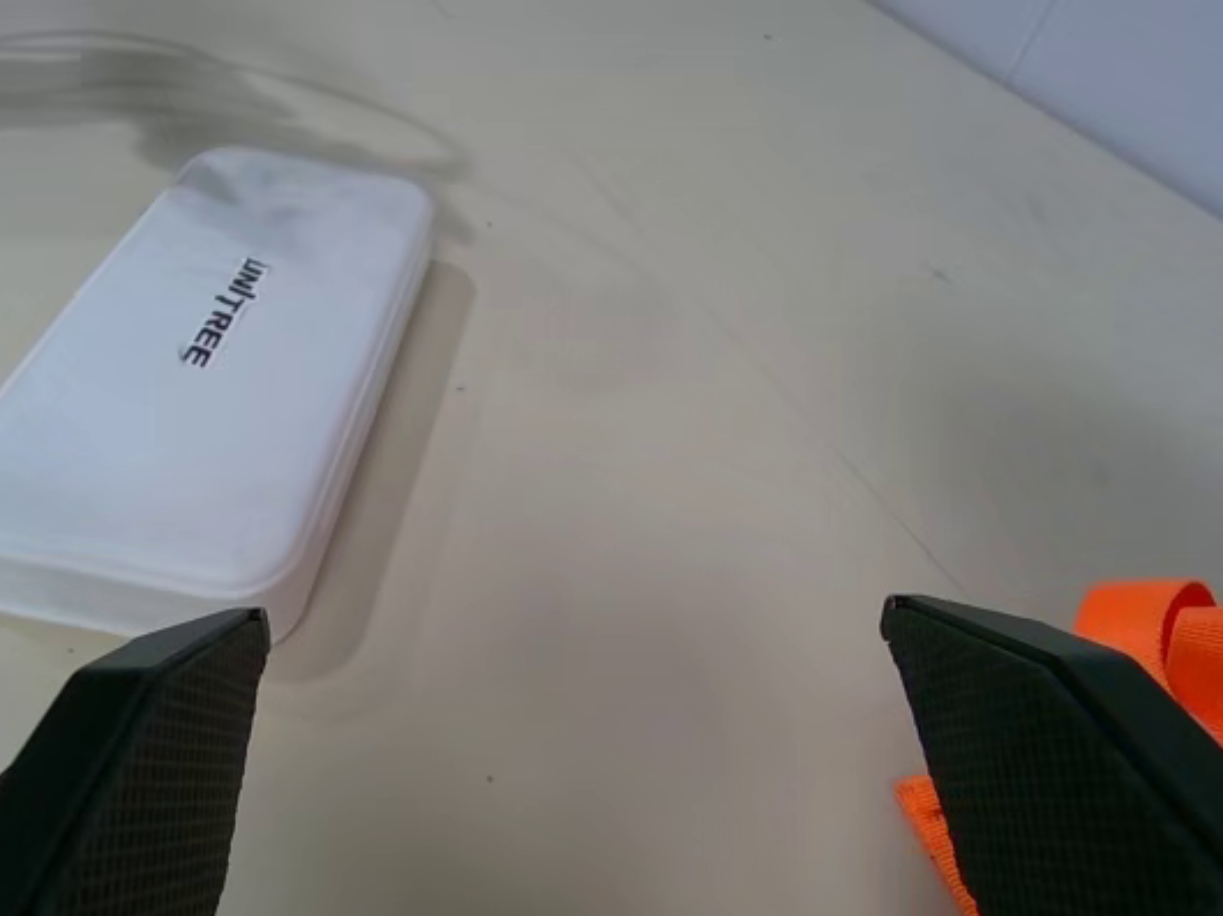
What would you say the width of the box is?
It measures about 8.0 centimetres.
